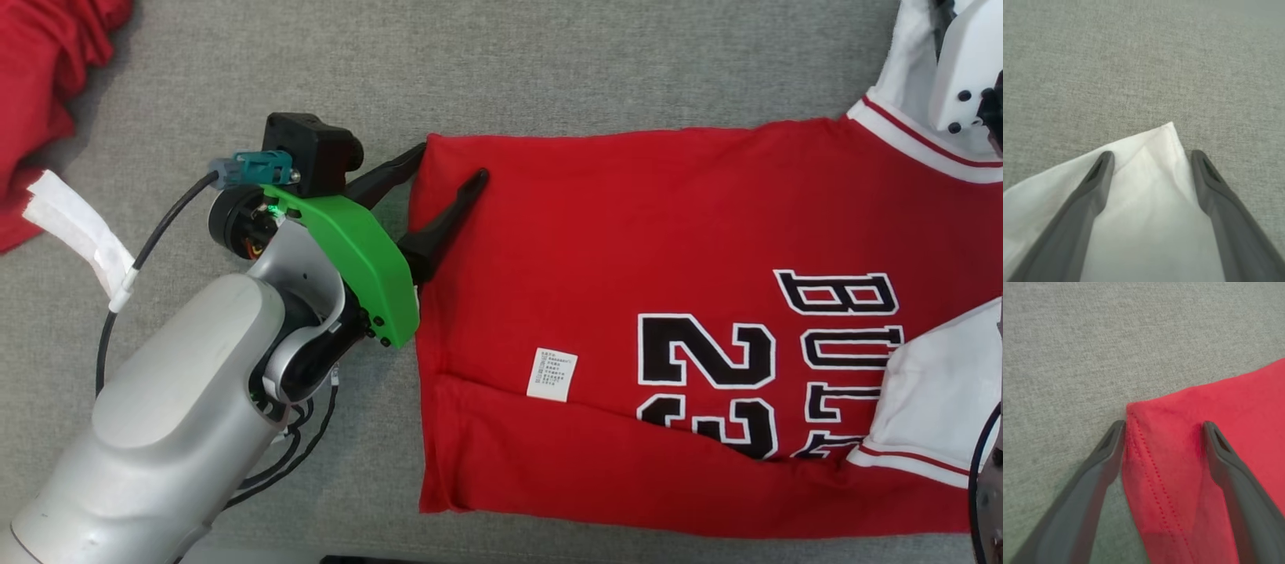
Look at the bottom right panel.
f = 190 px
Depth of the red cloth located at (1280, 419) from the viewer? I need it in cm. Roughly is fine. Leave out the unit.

13

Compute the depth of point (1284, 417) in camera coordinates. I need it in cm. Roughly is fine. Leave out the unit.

13

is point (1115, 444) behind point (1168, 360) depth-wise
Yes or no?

no

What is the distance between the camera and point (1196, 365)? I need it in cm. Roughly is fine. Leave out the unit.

12

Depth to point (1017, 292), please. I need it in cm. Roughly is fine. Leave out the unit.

11

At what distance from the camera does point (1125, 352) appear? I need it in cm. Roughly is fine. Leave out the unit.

11

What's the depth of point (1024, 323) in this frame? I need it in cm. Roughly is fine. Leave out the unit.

10

